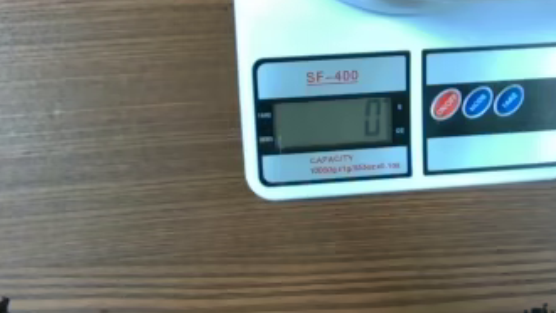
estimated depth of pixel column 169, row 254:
25.6cm
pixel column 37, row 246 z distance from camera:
25.2cm
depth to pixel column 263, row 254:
25.9cm
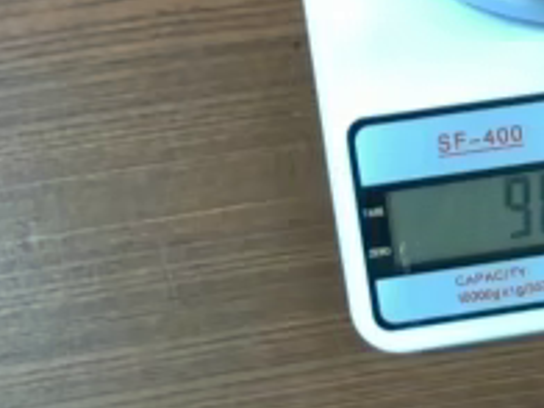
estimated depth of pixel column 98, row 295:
26.2cm
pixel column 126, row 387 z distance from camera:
26.0cm
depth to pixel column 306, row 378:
25.4cm
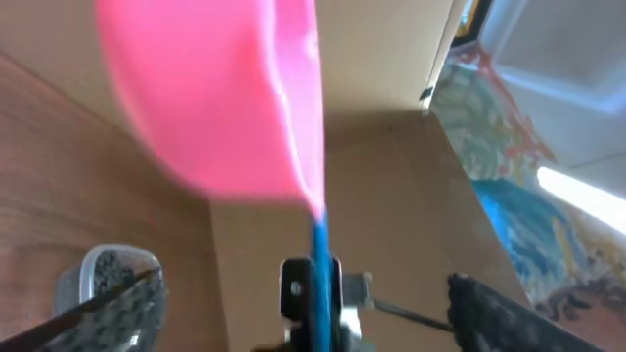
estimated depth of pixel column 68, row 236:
48.2cm
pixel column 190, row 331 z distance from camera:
71.6cm
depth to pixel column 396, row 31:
64.7cm
